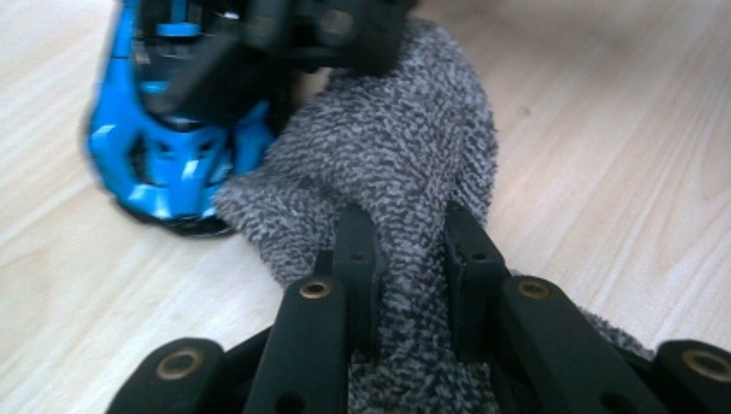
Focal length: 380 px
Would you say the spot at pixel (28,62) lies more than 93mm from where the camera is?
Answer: Yes
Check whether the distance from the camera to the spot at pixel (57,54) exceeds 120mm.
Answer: Yes
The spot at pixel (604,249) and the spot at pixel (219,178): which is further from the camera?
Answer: spot at pixel (604,249)
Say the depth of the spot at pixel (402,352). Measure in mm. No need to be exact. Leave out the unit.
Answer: 74
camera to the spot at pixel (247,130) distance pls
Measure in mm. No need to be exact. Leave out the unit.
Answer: 131
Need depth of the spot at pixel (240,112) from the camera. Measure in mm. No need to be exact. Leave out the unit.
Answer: 126
